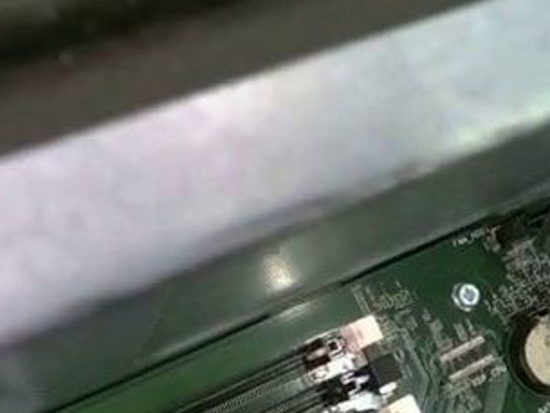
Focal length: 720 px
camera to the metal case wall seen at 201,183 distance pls 2.8 centimetres
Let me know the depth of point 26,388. 13.4 centimetres
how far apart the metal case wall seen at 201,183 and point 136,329 9.8 centimetres
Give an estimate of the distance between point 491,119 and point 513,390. 17.9 centimetres
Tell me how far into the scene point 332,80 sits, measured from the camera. 3.1 centimetres
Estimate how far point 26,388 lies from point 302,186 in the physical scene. 12.1 centimetres
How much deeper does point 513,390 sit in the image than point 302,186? 16.5 centimetres
